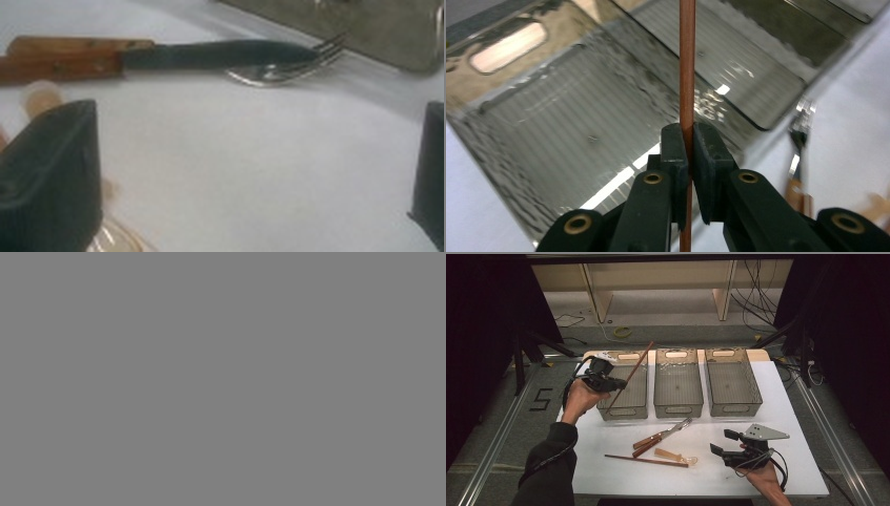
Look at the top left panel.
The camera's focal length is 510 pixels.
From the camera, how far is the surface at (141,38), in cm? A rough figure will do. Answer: 30 cm.
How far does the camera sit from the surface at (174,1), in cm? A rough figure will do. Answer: 32 cm.
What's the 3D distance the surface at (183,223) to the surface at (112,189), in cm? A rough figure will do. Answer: 4 cm.
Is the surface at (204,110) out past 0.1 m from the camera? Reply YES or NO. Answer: YES.
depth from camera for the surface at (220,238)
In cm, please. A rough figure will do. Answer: 20 cm.
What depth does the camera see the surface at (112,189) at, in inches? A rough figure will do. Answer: 9 in.
